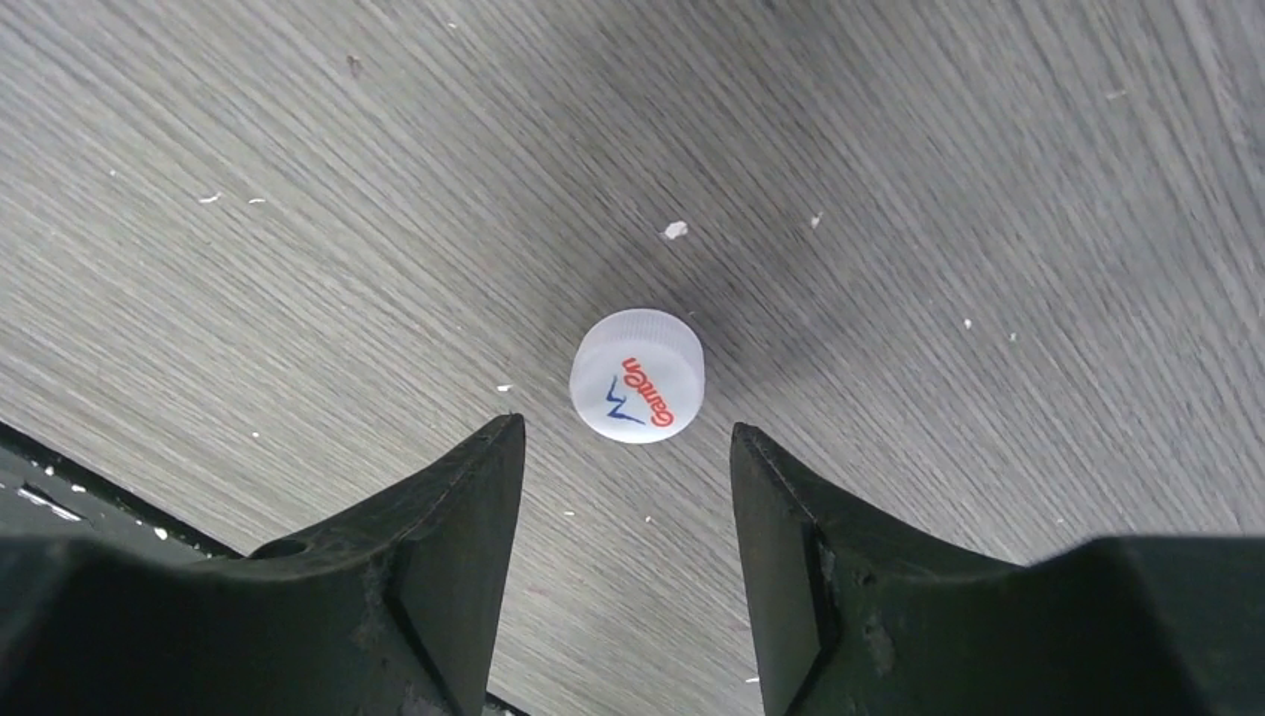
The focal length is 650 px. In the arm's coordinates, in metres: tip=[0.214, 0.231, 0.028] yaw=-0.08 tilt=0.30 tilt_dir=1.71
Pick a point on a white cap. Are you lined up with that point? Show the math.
White cap: at (637, 376)
Going straight down, the gripper lands at: (622, 432)
Error right in the image ≈ 0.003 m
Error up in the image ≈ 0.016 m
Image right, in the arm's axes = (cos(yaw), sin(yaw)) = (cos(-0.08), sin(-0.08)) = (0.997, -0.080)
Image up, in the arm's axes = (-sin(yaw), cos(yaw)) = (0.080, 0.997)
Move = error right × image right + error up × image up = 0.003 × (0.997, -0.080) + 0.016 × (0.080, 0.997) = (0.004, 0.016) m
Goal = tip + move = (0.214, 0.231) + (0.004, 0.016) = (0.218, 0.247) m
Distance to move = √(0.004² + 0.016²) = 0.016 m
Lined up (within 0.02 m)? 0.016 < 0.02, so yes
